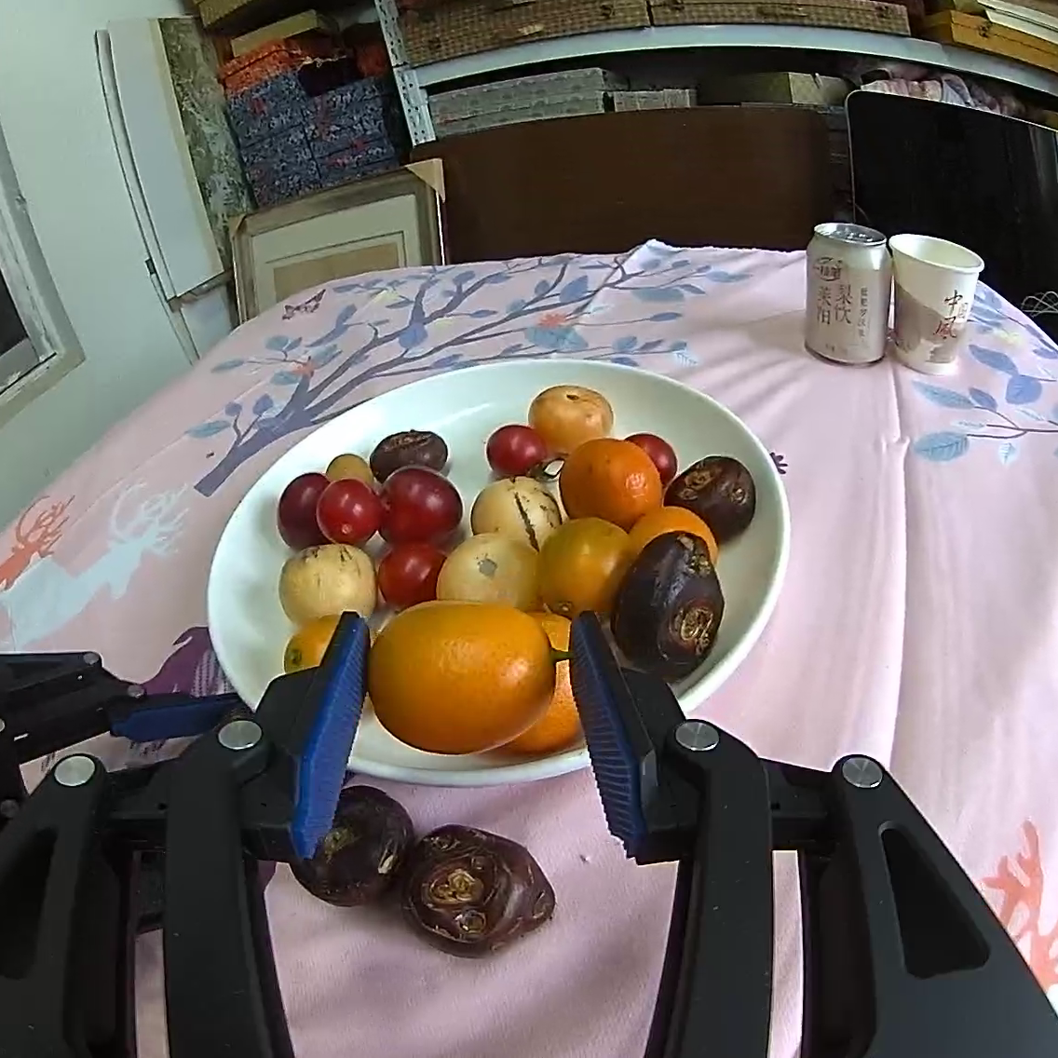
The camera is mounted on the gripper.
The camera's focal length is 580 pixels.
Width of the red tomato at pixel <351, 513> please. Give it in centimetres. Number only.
2.9

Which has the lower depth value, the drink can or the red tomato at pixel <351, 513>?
red tomato

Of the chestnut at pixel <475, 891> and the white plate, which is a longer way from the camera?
white plate

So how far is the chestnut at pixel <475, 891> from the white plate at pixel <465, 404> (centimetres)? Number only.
26.6

